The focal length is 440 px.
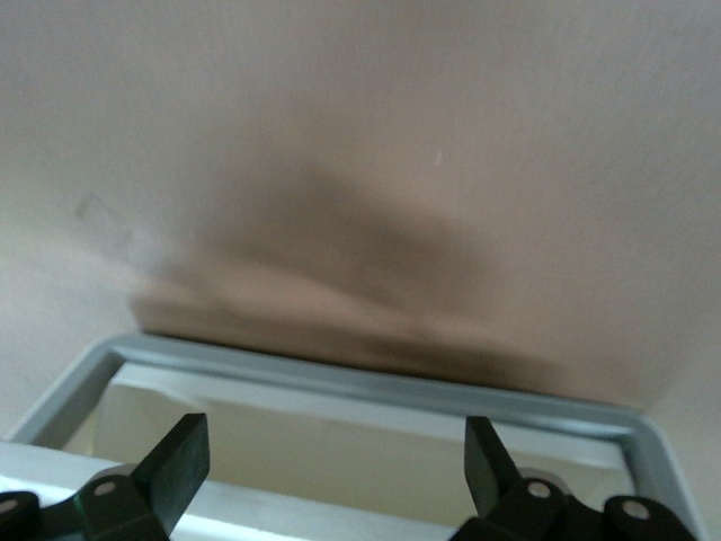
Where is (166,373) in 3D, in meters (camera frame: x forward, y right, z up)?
(0.225, -0.102, -0.051)

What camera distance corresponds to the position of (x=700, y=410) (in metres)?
0.19

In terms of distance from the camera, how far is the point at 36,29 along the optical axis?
5.66 inches

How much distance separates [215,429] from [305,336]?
0.07 m

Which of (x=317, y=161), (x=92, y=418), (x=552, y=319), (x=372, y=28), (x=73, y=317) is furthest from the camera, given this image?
(x=73, y=317)

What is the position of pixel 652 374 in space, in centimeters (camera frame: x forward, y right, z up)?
(18.5, 12.3, -4.2)

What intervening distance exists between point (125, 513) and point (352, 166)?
0.12m

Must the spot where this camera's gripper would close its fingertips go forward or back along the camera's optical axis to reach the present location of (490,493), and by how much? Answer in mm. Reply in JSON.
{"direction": "back", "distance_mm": 44}

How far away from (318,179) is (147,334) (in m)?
0.15

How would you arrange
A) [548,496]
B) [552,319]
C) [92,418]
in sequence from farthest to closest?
[92,418] > [552,319] > [548,496]

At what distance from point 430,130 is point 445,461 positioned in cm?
15.3

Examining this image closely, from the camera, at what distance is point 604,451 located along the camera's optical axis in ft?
0.64

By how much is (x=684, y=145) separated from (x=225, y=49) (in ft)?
0.46

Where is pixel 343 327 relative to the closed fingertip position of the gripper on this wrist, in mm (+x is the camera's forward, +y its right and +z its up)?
(41, 0, 38)

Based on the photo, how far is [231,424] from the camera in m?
0.22

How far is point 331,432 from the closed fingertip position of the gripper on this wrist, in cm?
4.8

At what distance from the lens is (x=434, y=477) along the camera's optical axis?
0.22m

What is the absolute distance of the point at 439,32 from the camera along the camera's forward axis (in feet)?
0.39

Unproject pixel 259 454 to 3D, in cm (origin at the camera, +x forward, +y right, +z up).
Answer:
(22.9, -5.5, -9.4)

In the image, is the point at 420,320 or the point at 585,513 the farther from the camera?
the point at 420,320

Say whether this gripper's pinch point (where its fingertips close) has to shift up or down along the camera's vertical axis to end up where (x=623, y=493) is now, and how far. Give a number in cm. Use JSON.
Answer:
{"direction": "down", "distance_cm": 3.0}

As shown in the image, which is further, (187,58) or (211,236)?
(211,236)

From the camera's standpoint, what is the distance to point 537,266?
0.16m

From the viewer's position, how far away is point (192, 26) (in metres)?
0.13

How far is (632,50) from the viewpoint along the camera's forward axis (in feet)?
0.37

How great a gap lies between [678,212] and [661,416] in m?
0.11
